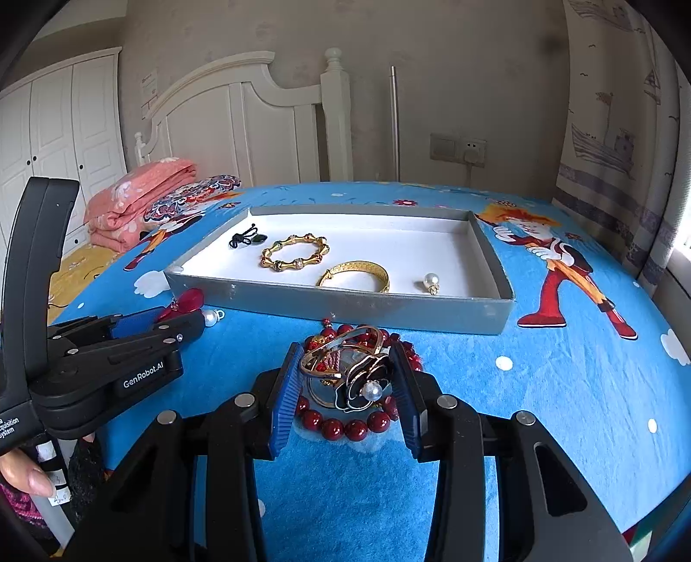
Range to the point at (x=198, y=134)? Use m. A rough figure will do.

1.00 m

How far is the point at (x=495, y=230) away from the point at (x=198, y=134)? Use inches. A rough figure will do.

52 in

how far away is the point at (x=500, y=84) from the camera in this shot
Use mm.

530 mm

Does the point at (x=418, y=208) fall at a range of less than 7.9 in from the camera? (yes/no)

no

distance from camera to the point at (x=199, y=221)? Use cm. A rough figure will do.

42 cm

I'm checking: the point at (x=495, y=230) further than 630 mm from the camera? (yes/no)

no

